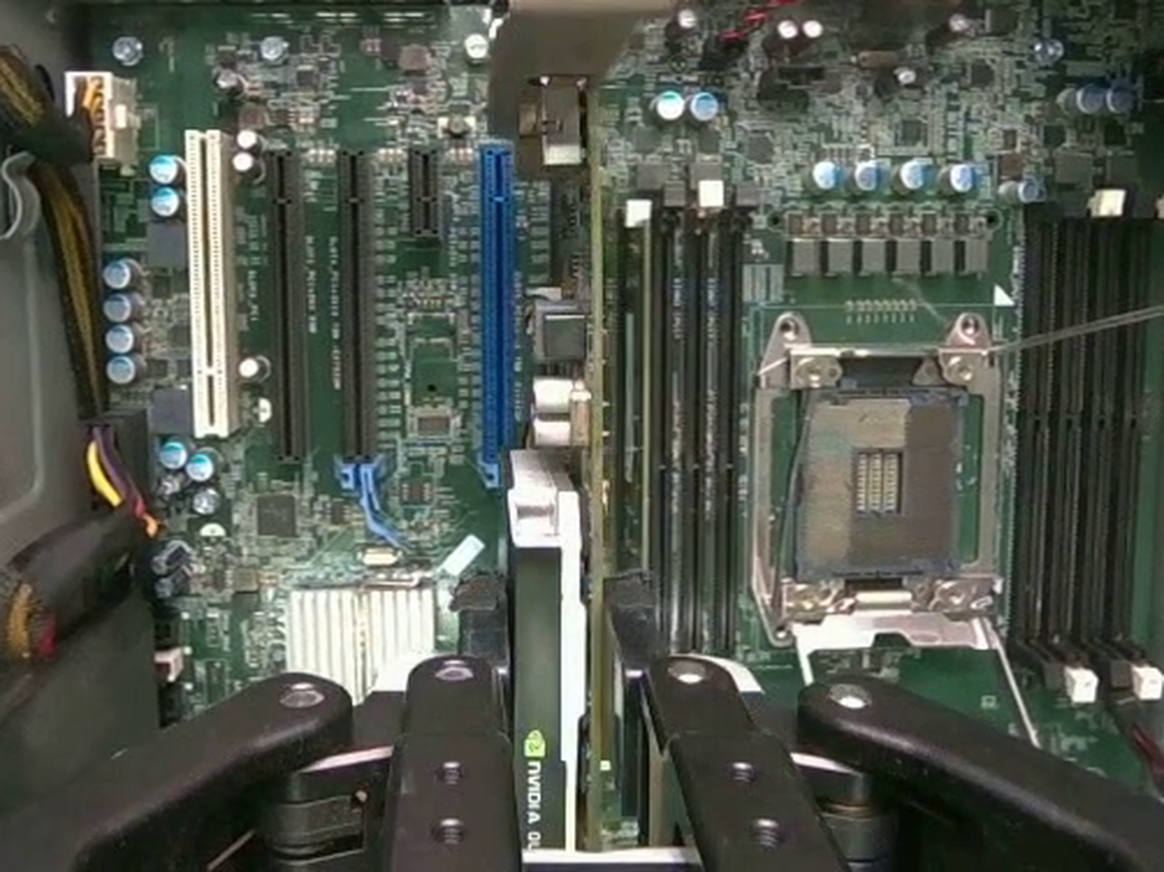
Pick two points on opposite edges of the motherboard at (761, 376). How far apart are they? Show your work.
Physical size ≈ 31.5 cm
Edge pixels: (114, 395), (1155, 366)
Apparent size = √((1155 − 114)² + (395 − 366)²) = 1041 px
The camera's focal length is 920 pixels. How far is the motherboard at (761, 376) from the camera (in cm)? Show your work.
Depth = focal length × physical size ÷ apparent size = 920 × 31.5 ÷ 1041 = 27.8 cm
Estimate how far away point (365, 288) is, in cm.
26.3
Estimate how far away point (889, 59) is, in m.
0.27
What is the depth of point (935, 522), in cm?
27.9
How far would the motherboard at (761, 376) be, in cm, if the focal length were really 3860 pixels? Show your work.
Depth = focal length × physical size ÷ apparent size = 3860 × 31.5 ÷ 1041 = 116.8 cm
